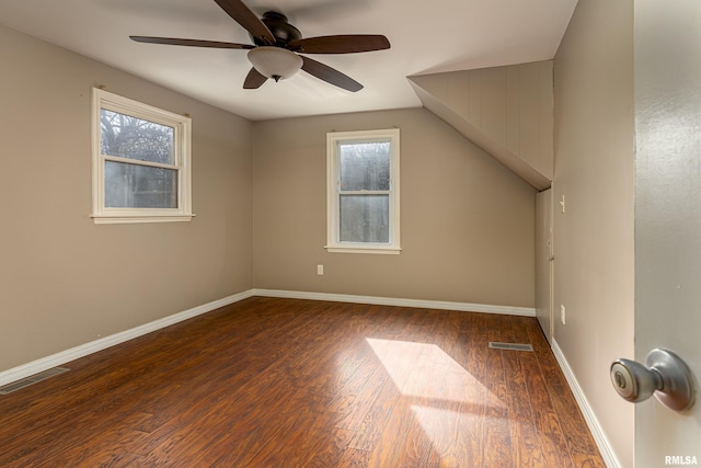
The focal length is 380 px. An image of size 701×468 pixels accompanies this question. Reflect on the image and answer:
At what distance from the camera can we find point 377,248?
4750mm

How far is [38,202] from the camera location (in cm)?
274

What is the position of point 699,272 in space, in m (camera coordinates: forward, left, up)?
(0.43, -0.39, -0.04)

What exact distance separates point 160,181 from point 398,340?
9.20 ft

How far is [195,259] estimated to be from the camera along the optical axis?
168 inches

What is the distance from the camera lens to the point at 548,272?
322 cm

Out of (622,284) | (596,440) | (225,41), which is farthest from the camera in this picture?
(225,41)

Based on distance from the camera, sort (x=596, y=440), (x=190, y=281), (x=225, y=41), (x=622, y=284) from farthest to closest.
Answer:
(x=190, y=281) > (x=225, y=41) > (x=596, y=440) > (x=622, y=284)

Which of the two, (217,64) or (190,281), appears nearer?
(217,64)

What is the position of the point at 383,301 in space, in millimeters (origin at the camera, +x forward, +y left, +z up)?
(4727, -414, -842)

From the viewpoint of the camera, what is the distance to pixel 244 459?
1731 millimetres

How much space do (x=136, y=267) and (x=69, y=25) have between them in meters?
1.97

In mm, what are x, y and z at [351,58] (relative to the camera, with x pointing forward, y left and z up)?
(3082, -4, 1417)

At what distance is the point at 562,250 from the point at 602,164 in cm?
110

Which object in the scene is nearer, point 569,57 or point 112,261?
point 569,57

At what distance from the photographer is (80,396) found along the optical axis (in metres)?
2.36

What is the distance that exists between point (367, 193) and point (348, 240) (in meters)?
0.66

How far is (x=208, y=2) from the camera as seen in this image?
90.2 inches

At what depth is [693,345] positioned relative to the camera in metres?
0.45

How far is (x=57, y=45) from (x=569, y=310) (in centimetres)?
410

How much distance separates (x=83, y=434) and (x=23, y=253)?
1.46m

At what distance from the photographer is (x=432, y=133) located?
4457mm

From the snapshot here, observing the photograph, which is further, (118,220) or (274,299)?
(274,299)
